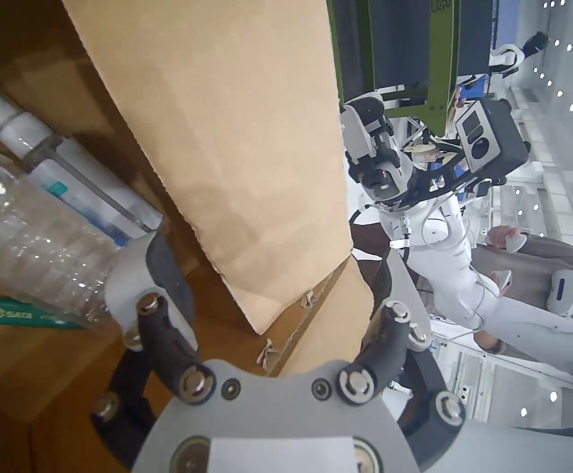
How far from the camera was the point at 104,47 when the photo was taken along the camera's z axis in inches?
3.07

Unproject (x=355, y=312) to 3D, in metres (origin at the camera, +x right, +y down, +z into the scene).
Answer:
(0.071, 0.067, 0.195)

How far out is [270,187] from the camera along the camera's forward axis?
0.14 meters

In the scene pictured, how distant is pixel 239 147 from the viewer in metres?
0.12

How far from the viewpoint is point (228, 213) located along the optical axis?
0.424 ft

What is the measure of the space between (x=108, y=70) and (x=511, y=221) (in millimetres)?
5862

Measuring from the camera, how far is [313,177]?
5.98 inches

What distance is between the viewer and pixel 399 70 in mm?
906

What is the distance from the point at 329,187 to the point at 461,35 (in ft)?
3.87

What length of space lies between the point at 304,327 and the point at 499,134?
0.22 metres

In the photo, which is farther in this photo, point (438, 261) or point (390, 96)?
point (390, 96)

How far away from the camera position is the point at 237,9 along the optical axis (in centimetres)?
9.7

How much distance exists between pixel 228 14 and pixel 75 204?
15.1 centimetres

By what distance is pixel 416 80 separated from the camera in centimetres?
93.0

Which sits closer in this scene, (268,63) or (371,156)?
(268,63)

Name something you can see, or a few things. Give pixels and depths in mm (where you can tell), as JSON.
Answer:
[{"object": "green pack", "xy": [27, 315]}, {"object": "clear ribbed plastic bottle", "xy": [46, 251]}, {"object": "white tube", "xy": [86, 192], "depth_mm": 143}]

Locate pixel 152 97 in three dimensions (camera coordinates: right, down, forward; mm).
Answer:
(-57, -64, 93)

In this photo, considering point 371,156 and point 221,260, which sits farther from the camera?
point 371,156
